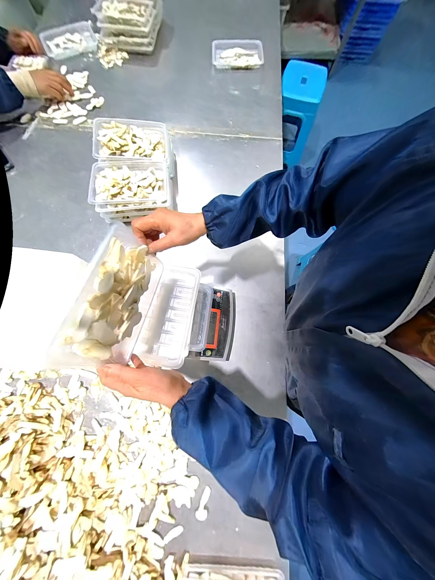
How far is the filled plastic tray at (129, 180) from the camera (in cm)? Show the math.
Edge pixels: (90, 183), (167, 183)
True size ≈ 22.6 cm
Apparent size = 167 - 90 = 77 px
Focal length ≈ 190 px
Distance = focal length · true size / apparent size = 190 · 22.6 / 77 = 55.8 cm
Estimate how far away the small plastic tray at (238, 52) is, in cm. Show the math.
Edge pixels: (211, 54), (263, 54)
True size ≈ 21.3 cm
Apparent size = 263 - 211 = 52 px
Distance = focal length · true size / apparent size = 190 · 21.3 / 52 = 77.8 cm
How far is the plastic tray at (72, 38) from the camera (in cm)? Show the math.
Edge pixels: (43, 47), (96, 35)
True size ≈ 23.0 cm
Apparent size = √((96 - 43)² + (47 - 35)²) = 54 px
Distance = focal length · true size / apparent size = 190 · 23.0 / 54 = 80.9 cm
